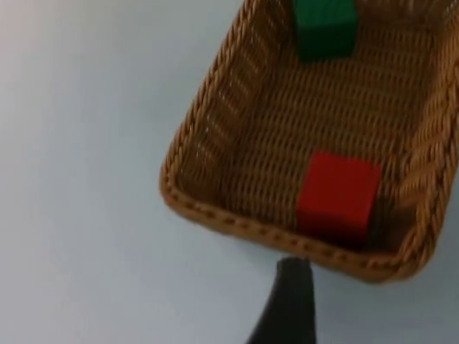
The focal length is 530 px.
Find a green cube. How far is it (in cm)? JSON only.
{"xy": [325, 10], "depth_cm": 43.4}
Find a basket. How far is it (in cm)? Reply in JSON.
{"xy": [386, 105], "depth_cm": 44.8}
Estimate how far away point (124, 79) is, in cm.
49.6
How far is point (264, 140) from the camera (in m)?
0.441
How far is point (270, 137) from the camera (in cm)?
44.1
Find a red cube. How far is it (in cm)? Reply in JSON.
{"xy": [341, 186], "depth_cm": 35.7}
